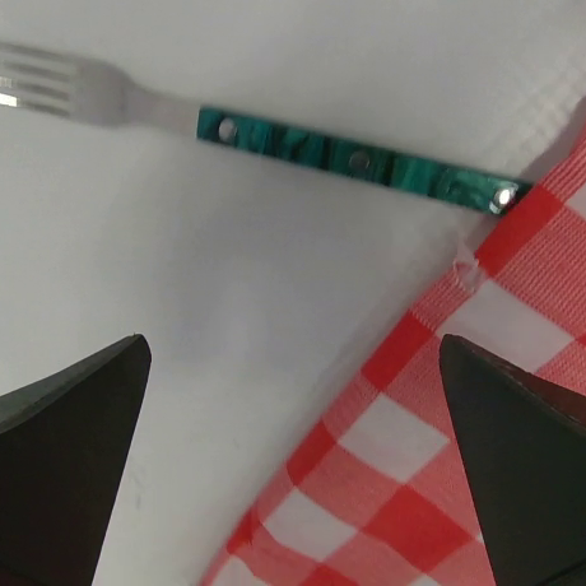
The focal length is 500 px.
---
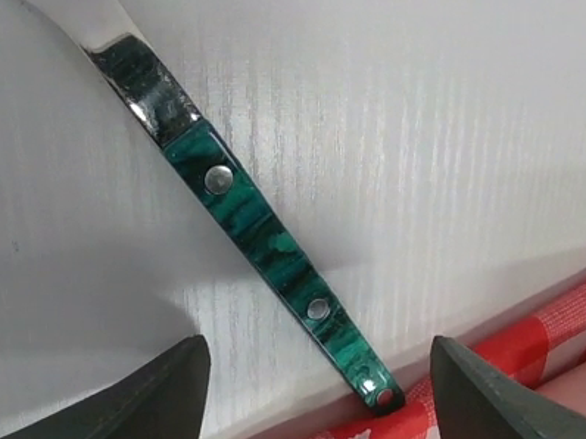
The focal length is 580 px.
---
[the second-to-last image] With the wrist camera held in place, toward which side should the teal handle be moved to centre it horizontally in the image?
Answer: left
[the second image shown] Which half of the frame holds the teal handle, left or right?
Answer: left
